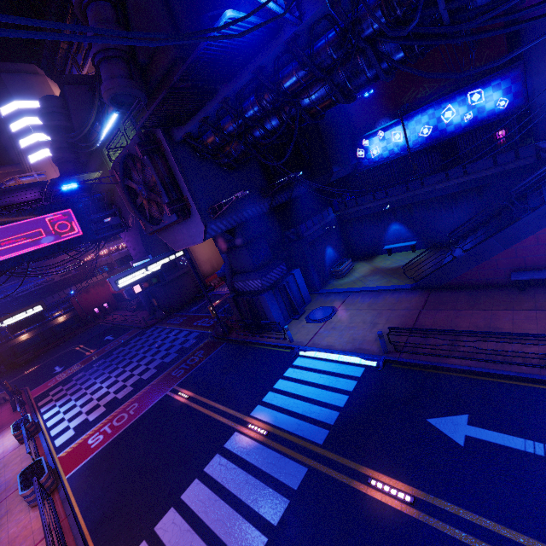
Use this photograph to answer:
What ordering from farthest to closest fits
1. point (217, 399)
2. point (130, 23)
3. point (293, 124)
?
point (130, 23), point (217, 399), point (293, 124)

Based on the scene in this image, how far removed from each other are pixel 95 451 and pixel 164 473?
559 centimetres

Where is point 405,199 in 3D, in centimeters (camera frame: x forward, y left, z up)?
(2022, -983, 547)

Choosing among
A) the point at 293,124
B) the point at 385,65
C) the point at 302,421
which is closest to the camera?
the point at 385,65

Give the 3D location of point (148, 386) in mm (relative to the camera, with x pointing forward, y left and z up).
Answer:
(17938, 8212, -7483)

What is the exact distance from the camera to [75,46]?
46.3 m

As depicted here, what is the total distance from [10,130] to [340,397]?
208 ft

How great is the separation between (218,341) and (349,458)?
13.4 metres

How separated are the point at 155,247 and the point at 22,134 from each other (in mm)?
35002

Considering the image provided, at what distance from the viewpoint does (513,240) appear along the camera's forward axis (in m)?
12.3

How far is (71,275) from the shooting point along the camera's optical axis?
159ft

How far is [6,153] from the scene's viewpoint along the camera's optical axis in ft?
209

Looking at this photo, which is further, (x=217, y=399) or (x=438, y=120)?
(x=438, y=120)

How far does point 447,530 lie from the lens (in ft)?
20.4

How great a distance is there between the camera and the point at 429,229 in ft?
66.2

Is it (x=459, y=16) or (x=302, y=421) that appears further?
(x=302, y=421)

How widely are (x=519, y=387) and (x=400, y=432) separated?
3.98 meters

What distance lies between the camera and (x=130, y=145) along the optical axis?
13.1 meters

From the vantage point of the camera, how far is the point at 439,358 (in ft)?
34.9

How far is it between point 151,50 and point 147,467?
23477mm

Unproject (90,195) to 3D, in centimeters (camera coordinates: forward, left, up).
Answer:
(2778, 1854, 786)

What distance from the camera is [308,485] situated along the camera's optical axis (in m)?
8.27

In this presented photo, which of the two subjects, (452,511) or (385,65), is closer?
(452,511)
